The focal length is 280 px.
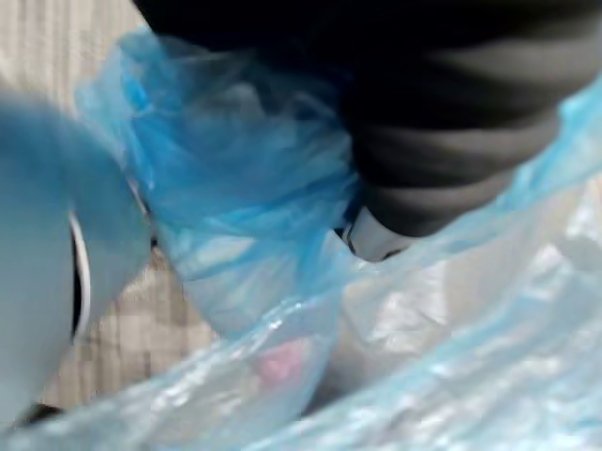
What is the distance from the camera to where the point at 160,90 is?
69 millimetres

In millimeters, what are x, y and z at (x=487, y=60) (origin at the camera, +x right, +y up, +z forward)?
(26, 25, 41)

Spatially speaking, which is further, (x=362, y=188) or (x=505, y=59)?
(x=362, y=188)

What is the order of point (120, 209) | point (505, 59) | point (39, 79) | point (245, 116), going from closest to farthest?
point (505, 59), point (245, 116), point (120, 209), point (39, 79)

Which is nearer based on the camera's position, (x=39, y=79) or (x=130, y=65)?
(x=130, y=65)

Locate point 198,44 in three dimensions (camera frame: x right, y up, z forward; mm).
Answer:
(-22, 39, 58)

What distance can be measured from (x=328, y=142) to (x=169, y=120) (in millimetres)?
41

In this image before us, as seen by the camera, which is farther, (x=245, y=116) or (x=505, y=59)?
(x=245, y=116)

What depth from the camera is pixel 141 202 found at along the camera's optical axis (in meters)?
0.11

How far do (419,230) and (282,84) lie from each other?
51mm

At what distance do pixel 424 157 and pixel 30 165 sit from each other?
11.0 cm

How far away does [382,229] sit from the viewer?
3.18 inches

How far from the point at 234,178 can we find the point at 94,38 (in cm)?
64.4

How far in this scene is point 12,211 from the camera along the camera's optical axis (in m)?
0.07

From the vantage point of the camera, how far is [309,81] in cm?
6.1

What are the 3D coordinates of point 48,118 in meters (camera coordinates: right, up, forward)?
(-0.103, 0.045, 0.112)

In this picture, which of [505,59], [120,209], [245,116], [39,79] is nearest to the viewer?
[505,59]

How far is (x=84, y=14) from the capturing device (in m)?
0.50

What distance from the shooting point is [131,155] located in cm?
9.8

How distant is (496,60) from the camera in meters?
0.04

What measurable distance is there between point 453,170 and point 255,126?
1.76 inches

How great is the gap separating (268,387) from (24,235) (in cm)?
12.5

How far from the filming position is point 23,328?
71 millimetres
